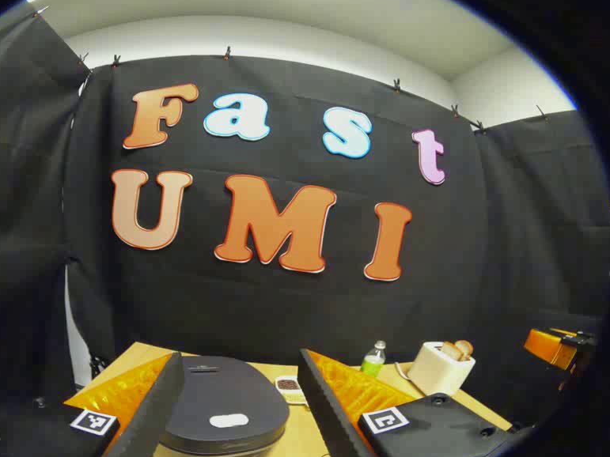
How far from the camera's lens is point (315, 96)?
2.773ft

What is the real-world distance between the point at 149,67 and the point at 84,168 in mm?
583

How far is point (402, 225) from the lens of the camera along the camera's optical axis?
87.9 centimetres

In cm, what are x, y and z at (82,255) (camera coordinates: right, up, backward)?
(-84.7, -10.5, -69.4)

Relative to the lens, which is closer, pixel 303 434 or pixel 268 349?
pixel 303 434

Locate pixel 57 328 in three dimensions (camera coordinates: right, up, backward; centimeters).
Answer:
(-95.3, -44.9, -56.0)

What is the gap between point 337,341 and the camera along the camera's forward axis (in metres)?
0.826

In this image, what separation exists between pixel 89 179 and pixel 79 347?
0.855m

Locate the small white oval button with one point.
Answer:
(229, 420)

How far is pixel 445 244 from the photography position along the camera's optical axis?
0.906m

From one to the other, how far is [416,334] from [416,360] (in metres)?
0.209

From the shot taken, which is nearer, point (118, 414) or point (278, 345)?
point (118, 414)

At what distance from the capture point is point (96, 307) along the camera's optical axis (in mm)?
726

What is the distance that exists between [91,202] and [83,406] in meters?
0.999

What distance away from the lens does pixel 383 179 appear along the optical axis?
0.870m

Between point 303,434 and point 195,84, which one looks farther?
point 195,84

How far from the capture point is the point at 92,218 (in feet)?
2.347

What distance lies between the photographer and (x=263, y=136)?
805 mm
